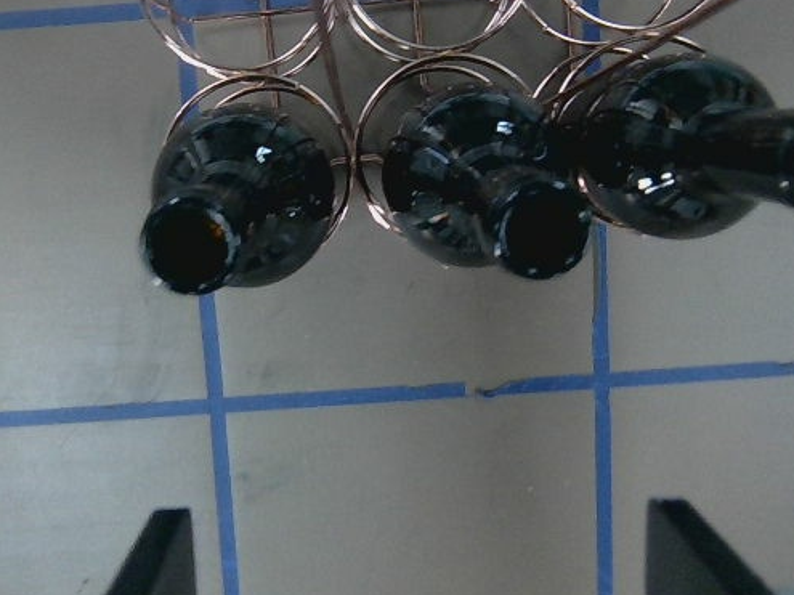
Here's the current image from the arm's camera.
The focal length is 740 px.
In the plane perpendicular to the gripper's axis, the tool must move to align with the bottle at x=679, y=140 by 10.0cm to the right and 8.6cm up.
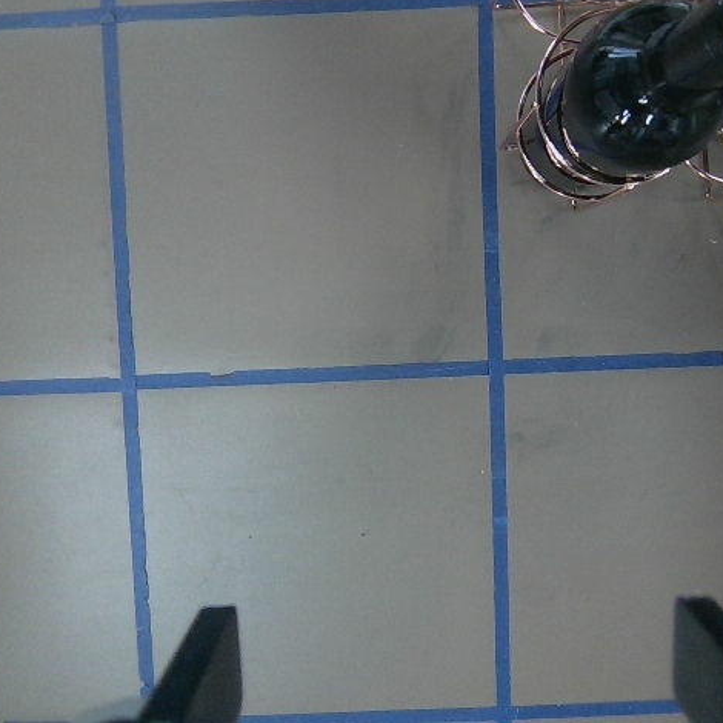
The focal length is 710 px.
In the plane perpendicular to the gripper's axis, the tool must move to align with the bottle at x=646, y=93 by 8.6cm to the right and 15.0cm up.
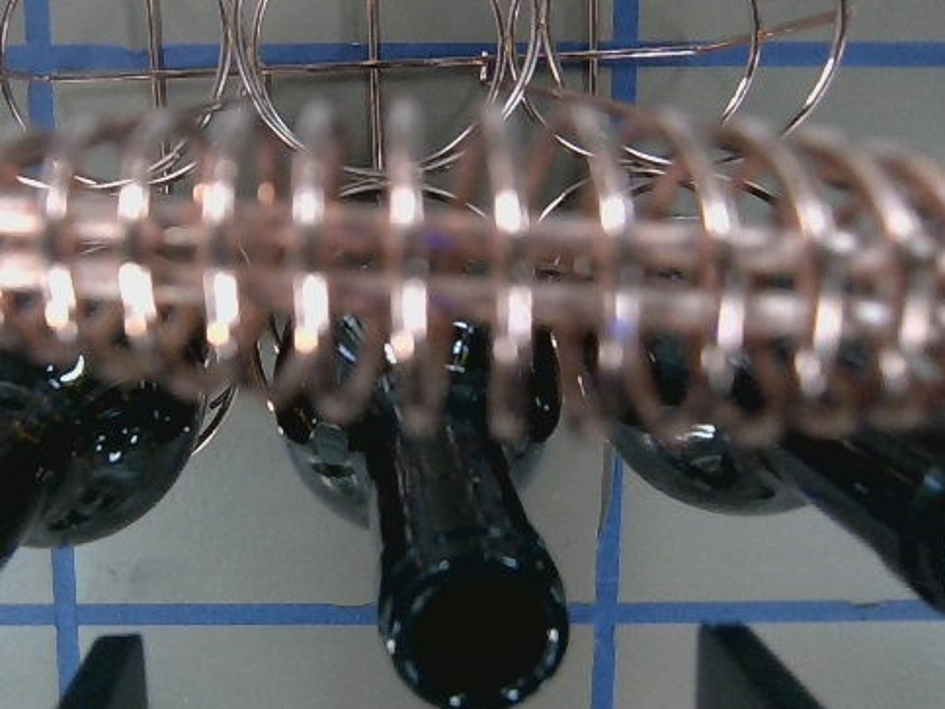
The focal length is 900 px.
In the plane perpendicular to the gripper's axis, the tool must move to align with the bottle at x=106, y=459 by 6.6cm to the left and 2.2cm up.
